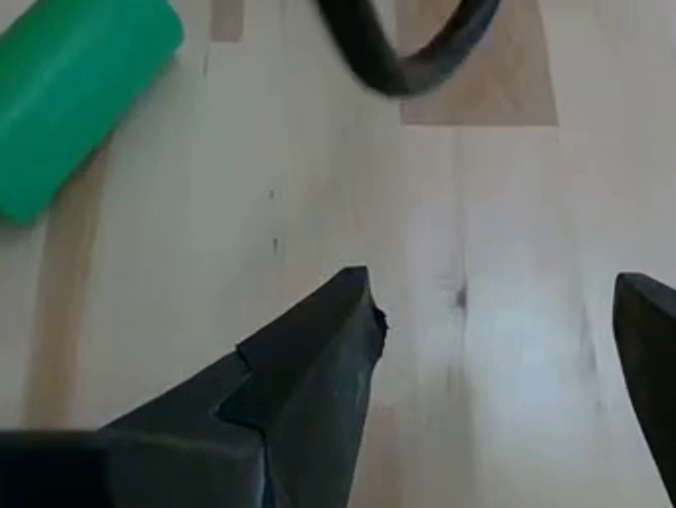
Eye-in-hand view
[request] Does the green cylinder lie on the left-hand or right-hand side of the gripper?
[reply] Left
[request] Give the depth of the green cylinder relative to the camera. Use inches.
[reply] Around 5.4 inches
